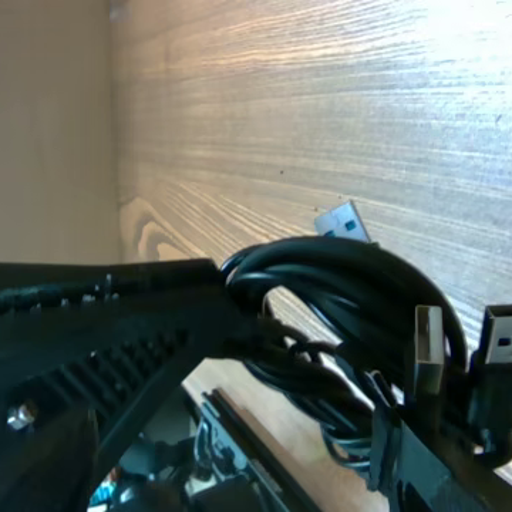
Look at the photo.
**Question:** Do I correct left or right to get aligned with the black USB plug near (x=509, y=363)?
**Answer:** Right.

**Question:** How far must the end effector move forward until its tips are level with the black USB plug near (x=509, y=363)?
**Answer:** Approximately 0.8 centimetres.

